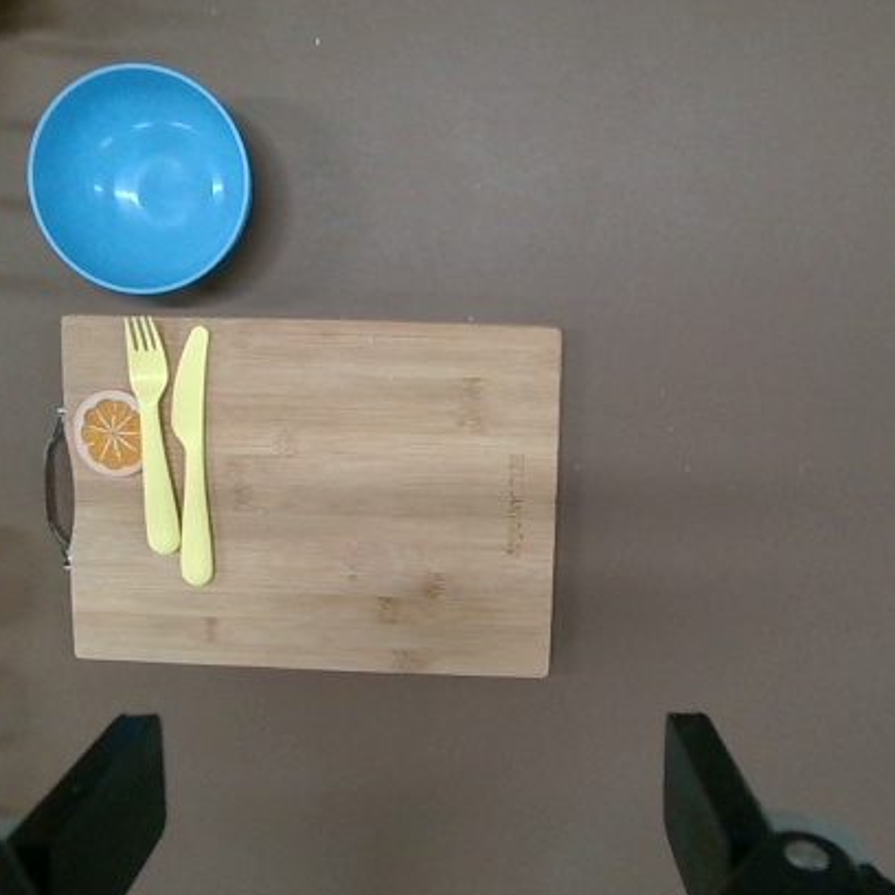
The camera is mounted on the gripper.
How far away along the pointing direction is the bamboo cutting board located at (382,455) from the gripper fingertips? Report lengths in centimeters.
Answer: It's 39 centimeters.
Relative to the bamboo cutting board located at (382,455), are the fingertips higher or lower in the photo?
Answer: The fingertips are lower in the photo.
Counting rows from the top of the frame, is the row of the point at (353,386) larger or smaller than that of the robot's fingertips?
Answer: The row number is smaller for the point at (353,386).
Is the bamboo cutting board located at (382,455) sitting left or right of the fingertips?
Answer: Left!
